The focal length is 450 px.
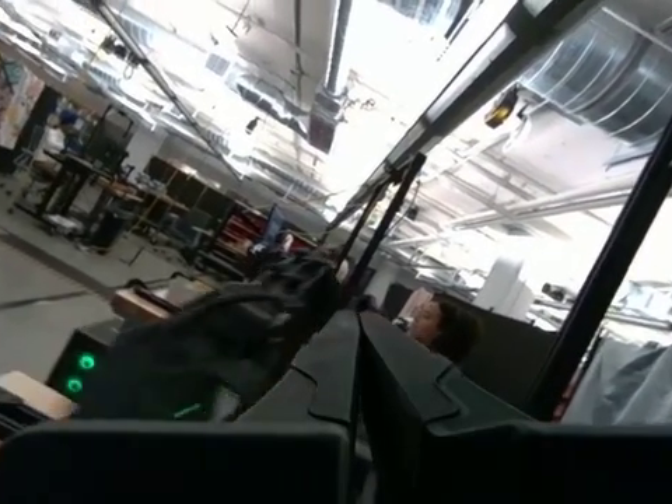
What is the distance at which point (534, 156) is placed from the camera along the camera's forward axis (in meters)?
3.816

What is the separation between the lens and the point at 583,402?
8.824 ft

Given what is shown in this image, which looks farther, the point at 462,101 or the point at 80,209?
the point at 80,209

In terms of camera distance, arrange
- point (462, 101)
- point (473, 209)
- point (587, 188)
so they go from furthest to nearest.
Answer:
point (473, 209)
point (587, 188)
point (462, 101)

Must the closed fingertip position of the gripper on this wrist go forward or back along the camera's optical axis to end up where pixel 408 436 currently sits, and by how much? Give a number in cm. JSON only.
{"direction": "back", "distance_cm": 4.2}

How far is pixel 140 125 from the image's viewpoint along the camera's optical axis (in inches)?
212.64

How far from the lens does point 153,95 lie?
5.310 m

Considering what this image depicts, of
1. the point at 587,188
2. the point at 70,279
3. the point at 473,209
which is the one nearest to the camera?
the point at 587,188

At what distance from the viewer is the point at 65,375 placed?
6.396 ft

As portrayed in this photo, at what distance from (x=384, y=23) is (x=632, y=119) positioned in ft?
5.522

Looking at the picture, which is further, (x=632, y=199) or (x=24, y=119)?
(x=24, y=119)

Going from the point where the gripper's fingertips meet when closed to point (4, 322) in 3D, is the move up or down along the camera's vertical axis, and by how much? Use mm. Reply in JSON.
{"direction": "down", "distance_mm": 419}

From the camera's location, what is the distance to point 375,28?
321.6 centimetres

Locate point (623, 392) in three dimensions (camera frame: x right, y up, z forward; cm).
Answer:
(154.5, -75.7, 246.0)

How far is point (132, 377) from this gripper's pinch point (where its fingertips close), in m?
0.190

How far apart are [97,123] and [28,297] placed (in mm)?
2778

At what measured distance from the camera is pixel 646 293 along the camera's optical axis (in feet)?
14.746

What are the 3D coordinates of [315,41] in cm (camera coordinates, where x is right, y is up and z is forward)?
(-18.3, 186.5, 400.8)

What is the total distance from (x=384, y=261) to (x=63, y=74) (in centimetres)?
444.5

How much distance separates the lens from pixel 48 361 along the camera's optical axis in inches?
101.35

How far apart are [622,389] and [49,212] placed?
19.198 ft

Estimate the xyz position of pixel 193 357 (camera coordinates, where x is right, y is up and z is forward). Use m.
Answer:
(-0.087, -0.064, 0.272)

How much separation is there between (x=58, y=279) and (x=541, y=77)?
158.09 inches

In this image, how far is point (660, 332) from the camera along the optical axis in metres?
4.279

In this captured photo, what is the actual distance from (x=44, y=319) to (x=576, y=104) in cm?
354.6

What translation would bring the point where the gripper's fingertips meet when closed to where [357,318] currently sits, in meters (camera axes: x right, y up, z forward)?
(-0.002, 0.005, -0.011)

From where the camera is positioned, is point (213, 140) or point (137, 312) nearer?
point (137, 312)
